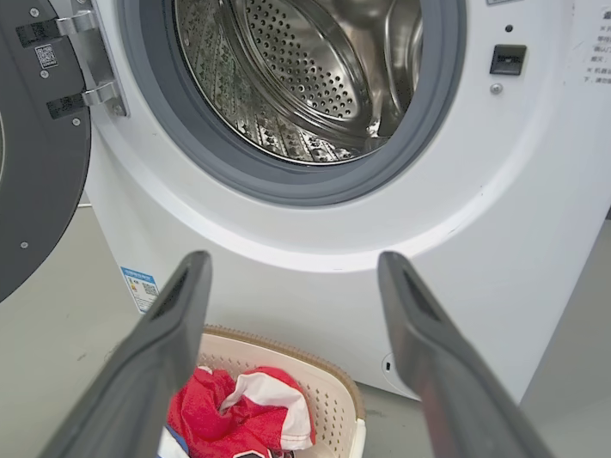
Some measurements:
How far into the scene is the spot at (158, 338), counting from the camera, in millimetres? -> 82 millimetres
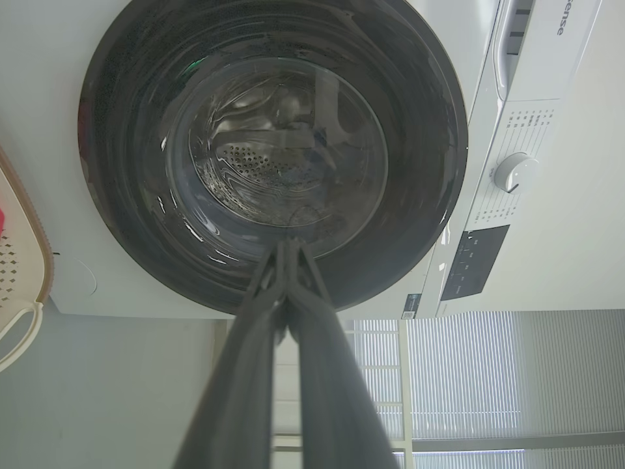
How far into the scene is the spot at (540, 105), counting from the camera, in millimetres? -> 423 millimetres
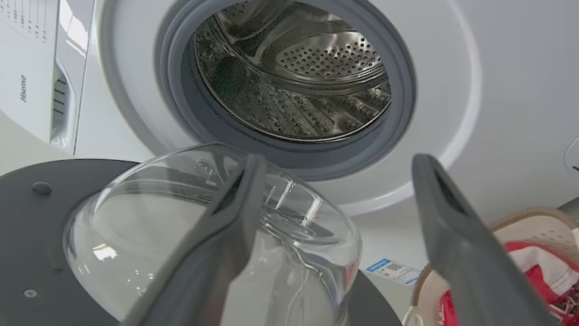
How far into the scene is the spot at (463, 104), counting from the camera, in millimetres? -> 450 millimetres
